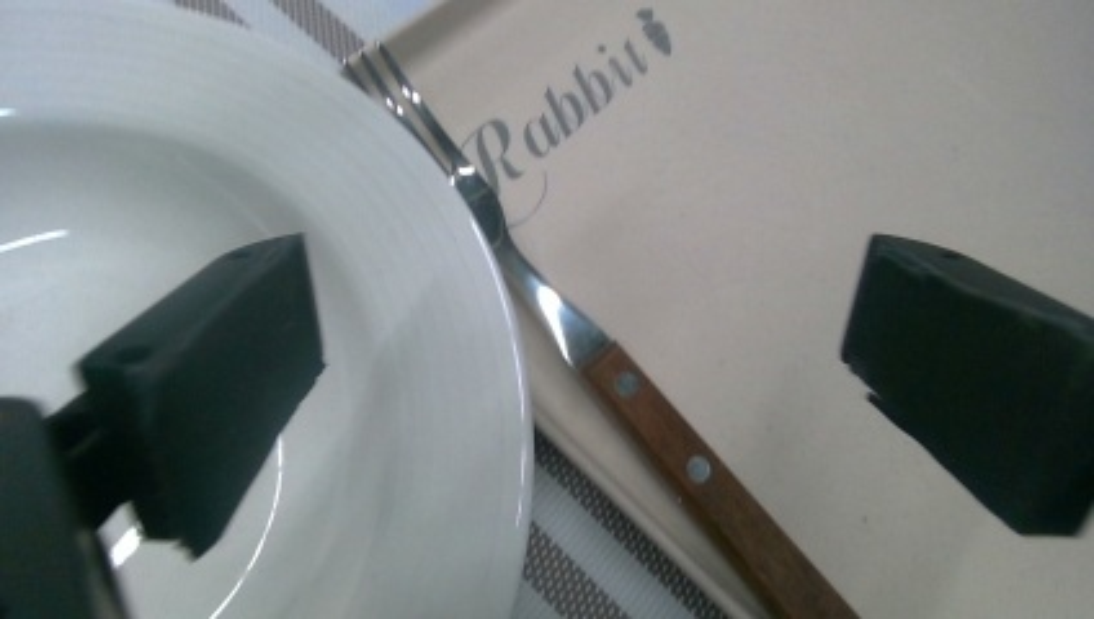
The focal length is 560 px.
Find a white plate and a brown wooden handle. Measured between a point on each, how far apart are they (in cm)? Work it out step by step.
White plate: pixel (192, 148), depth ≈ 13.6 cm
Brown wooden handle: pixel (780, 573), depth ≈ 13.2 cm
Gap across the image ≈ 17.5 cm
Depth gap = 13.6 − 13.2 = 0.4 cm
Distance = √(gap across the image² + depth gap²) = √(17.5² + 0.4²) = 17.5 cm
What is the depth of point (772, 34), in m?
0.198
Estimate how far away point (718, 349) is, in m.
0.162
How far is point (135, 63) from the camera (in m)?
0.133
